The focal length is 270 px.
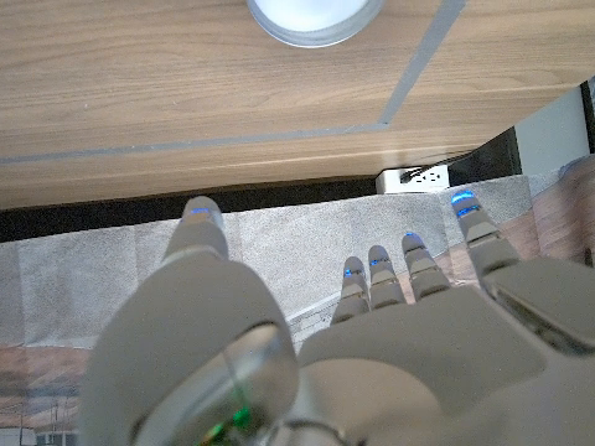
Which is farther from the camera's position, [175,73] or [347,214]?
[347,214]

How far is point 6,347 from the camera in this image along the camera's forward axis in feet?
1.875

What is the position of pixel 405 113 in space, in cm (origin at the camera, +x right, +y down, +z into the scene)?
(13.9, -12.8, 34.8)

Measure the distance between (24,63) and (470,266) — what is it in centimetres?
73.0

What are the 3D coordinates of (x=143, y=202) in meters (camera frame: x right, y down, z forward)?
(-0.333, -0.039, 0.621)

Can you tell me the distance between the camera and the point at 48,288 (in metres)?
0.579

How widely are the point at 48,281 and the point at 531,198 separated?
1.051 meters

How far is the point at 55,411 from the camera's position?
0.557 metres

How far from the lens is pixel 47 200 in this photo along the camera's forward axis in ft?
1.964

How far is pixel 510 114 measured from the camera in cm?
37.5

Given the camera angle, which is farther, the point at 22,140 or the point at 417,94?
the point at 22,140

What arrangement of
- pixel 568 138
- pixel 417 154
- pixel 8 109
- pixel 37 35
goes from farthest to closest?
pixel 568 138 > pixel 417 154 > pixel 8 109 > pixel 37 35

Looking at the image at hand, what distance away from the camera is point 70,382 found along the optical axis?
1.840ft

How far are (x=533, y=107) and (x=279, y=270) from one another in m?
0.479

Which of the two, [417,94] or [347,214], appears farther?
[347,214]

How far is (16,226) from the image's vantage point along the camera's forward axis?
0.629 m

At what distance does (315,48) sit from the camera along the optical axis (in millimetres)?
231

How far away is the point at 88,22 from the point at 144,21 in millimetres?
35

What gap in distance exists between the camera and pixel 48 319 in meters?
0.573

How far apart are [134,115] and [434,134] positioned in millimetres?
404

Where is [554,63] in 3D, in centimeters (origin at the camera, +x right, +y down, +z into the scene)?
(26.1, -14.8, 27.0)

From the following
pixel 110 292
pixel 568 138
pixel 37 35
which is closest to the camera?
pixel 37 35

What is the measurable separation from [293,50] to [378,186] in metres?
0.442
